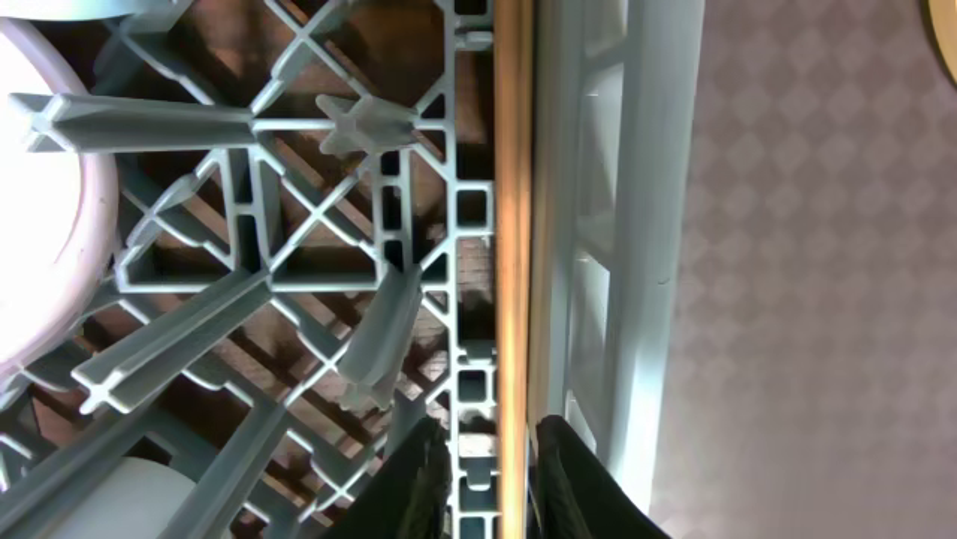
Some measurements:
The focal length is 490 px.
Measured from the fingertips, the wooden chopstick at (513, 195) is 3.3 inches away.
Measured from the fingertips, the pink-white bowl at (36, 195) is 4.2 inches away.
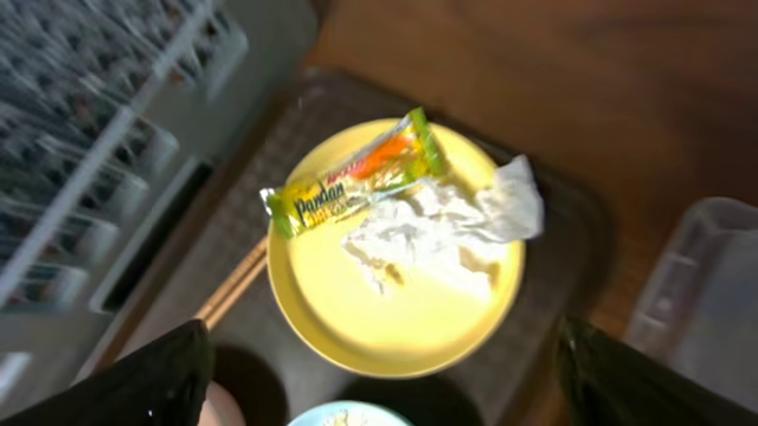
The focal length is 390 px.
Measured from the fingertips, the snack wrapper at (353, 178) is 8.1 inches away.
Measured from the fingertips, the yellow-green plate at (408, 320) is 7.4 inches away.
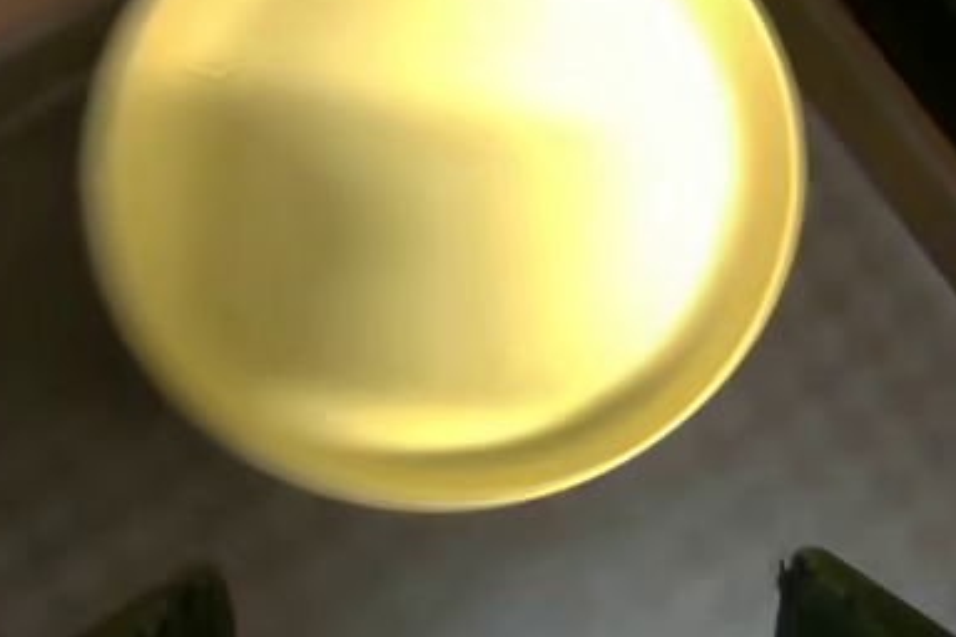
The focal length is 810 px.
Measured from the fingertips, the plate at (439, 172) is 6.0 inches away.
